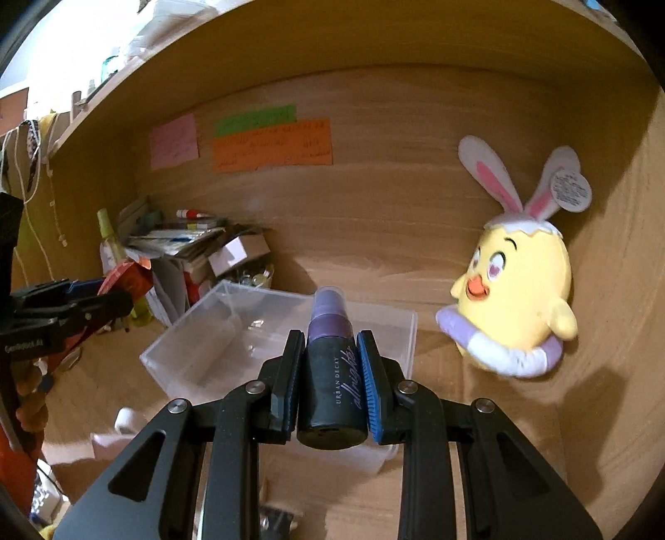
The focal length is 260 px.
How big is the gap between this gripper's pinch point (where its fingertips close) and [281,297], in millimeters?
189

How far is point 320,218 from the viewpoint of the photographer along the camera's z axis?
0.374 meters

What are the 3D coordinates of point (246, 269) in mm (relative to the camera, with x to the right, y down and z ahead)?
(-127, -10, 390)

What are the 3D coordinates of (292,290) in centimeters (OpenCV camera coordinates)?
(-6.1, 2.5, 44.9)

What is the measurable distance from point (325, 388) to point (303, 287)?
364mm

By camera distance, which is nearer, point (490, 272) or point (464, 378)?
point (490, 272)

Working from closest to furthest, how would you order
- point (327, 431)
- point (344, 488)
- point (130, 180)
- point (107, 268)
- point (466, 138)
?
1. point (327, 431)
2. point (344, 488)
3. point (466, 138)
4. point (107, 268)
5. point (130, 180)

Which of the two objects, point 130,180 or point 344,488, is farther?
point 130,180

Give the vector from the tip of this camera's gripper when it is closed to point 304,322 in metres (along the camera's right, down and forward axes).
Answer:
(-0.029, 0.021, 0.187)

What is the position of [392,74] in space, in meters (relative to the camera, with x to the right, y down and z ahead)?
(0.081, -0.252, 0.241)

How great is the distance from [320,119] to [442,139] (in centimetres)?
16.2

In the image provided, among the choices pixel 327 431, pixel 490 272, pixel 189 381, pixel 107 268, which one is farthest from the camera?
pixel 107 268

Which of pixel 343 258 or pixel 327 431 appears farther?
pixel 343 258

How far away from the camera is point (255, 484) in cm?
4.3

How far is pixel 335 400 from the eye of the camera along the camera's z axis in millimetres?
74

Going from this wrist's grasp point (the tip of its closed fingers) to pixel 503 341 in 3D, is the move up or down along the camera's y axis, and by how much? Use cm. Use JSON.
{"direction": "down", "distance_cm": 2.6}

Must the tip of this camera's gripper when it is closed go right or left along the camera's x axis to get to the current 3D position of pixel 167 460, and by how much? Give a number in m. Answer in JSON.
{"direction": "left", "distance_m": 0.039}

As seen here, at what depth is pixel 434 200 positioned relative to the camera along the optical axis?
0.311 metres

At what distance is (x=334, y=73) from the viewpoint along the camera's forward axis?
0.257 m

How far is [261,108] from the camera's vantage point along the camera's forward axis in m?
0.310

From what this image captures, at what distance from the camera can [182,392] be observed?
21.4cm

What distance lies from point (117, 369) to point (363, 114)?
51.4cm

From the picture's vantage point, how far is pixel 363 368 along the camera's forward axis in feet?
0.298

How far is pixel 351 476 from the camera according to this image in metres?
0.177

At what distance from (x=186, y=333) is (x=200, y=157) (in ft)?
0.984

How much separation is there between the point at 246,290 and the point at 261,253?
0.286 ft

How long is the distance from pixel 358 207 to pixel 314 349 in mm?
286
